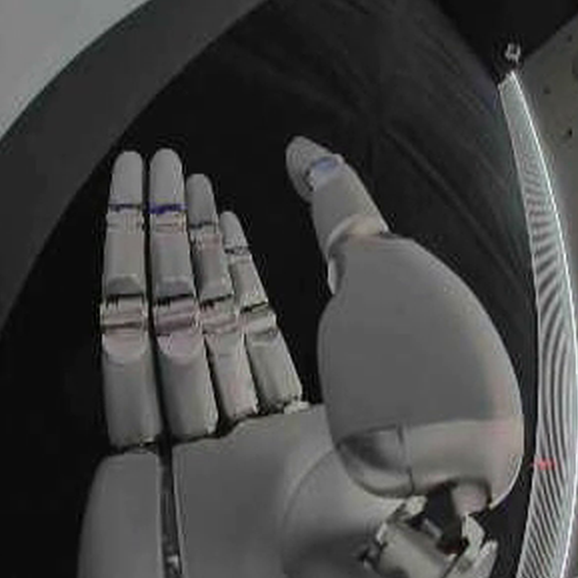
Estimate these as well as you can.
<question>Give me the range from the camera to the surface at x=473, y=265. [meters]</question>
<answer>Along the camera's viewing axis, the surface at x=473, y=265 is 0.976 meters out.</answer>
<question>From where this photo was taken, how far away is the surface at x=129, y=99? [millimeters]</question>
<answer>Looking through the camera, the surface at x=129, y=99 is about 207 millimeters away.</answer>
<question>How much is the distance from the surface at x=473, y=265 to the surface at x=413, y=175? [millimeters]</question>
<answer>The vector from the surface at x=473, y=265 to the surface at x=413, y=175 has a length of 428 millimeters.</answer>
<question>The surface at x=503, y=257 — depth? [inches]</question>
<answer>From where the picture was taken, the surface at x=503, y=257 is about 45.2 inches away.</answer>
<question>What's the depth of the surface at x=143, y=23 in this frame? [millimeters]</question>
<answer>In camera coordinates, the surface at x=143, y=23 has a depth of 155 millimeters.</answer>
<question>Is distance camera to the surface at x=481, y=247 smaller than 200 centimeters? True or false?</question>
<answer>True.</answer>
